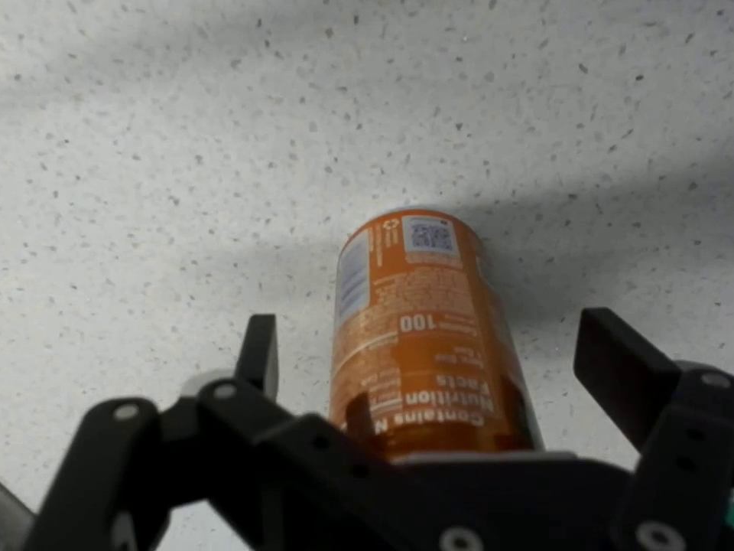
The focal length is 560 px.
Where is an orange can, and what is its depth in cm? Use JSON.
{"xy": [430, 400], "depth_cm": 13.5}
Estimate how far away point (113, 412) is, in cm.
10.6
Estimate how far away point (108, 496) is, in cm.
8.4
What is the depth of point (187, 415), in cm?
11.6
